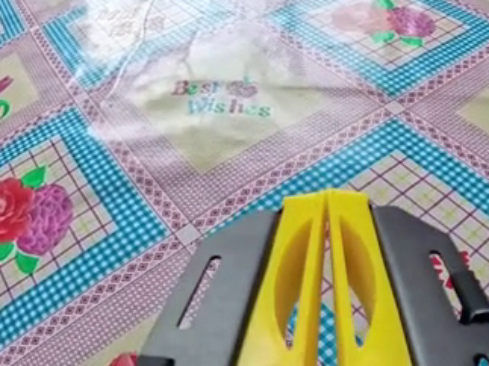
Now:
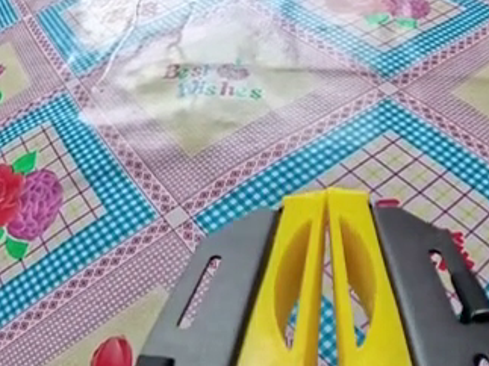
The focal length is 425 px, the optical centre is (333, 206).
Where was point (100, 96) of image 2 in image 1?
[109, 110]
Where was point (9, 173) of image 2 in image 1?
[18, 187]
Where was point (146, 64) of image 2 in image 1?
[154, 79]
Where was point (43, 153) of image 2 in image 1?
[52, 168]
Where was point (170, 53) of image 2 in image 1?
[178, 69]
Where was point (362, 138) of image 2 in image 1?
[369, 157]
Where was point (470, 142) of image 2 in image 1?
[474, 162]
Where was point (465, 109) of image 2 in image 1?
[470, 129]
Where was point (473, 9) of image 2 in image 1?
[477, 28]
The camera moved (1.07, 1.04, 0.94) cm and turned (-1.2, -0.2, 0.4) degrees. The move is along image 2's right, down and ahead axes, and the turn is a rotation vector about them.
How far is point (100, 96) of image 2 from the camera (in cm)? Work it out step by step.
Same point in image 1: (109, 110)
Lens distortion: too large to triangulate
Estimated depth ≈ 52.0 cm
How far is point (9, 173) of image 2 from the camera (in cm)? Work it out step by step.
Same point in image 1: (18, 187)
Lens distortion: too large to triangulate
Estimated depth ≈ 45.0 cm
